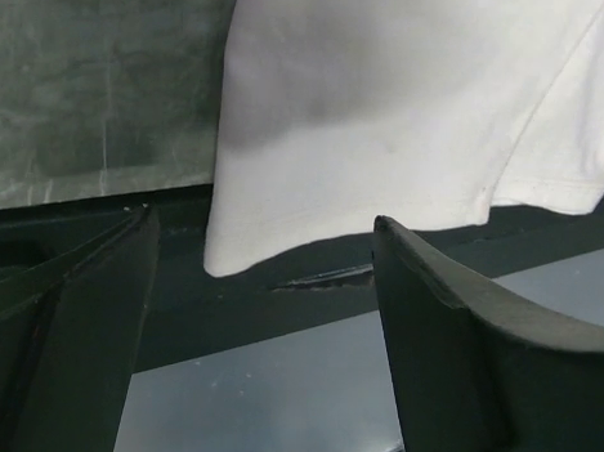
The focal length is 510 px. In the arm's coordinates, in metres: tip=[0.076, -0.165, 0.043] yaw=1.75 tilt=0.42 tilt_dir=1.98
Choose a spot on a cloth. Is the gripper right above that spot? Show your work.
Cloth: at (464, 31)
Spot straight below the gripper: (224, 144)
Gap right in the image ≈ 0.089 m
Gap up in the image ≈ 0.027 m
Image right, in the arm's axes = (cos(yaw), sin(yaw)) = (cos(1.75), sin(1.75)) = (-0.178, 0.984)
Image up, in the arm's axes = (-sin(yaw), cos(yaw)) = (-0.984, -0.178)
Move = gap right × image right + gap up × image up = 0.089 × (-0.178, 0.984) + 0.027 × (-0.984, -0.178) = (-0.042, 0.083) m
New position = tip + move = (0.076, -0.165) + (-0.042, 0.083) = (0.034, -0.082) m
Length of the move = √((-0.042)² + 0.083²) = 0.093 m
Lined up (within 0.02 m)? 0.093 ≥ 0.02, so no
